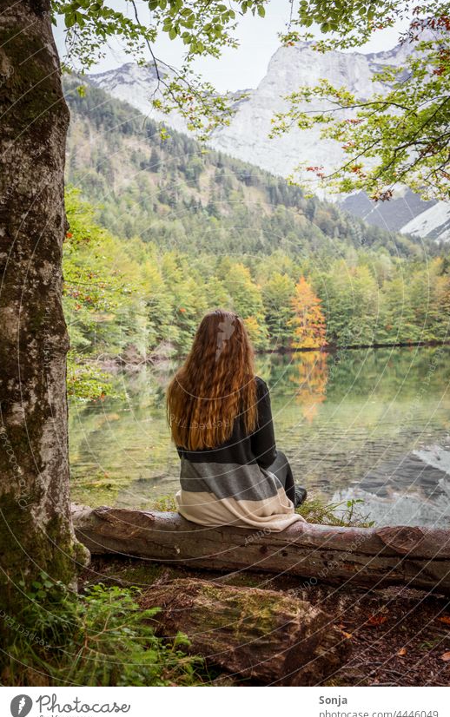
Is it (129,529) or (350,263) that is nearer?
(129,529)

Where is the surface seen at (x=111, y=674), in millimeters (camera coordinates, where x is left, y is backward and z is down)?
(495, -2130, 1377)

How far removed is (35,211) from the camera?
249cm

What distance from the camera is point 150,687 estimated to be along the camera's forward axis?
2134 millimetres

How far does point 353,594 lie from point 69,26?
4.68 meters

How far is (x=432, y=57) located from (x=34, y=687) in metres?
6.55

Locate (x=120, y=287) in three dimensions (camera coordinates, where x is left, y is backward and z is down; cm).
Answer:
(163, -761, -110)

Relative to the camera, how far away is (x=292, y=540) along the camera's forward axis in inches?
132

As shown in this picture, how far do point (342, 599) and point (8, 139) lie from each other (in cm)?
332

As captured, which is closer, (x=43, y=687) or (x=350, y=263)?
(x=43, y=687)

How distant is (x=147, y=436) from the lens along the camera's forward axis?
13.7 metres

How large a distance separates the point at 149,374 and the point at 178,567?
60.4 feet

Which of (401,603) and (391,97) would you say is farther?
(391,97)

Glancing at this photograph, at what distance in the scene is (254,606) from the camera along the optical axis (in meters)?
2.48

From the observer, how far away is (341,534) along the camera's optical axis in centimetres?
331

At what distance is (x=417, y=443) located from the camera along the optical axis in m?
11.9

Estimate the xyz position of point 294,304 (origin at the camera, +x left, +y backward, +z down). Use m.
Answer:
(-1.24, -8.72, -0.97)

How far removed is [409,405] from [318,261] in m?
10.00

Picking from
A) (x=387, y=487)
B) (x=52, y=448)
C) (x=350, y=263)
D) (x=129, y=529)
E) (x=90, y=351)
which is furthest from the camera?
(x=90, y=351)

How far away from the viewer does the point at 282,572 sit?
11.0ft

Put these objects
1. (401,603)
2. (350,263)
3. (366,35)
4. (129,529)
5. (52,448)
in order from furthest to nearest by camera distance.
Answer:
(350,263), (366,35), (129,529), (401,603), (52,448)

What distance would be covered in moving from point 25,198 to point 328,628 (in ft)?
8.77

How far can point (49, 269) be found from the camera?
257 cm
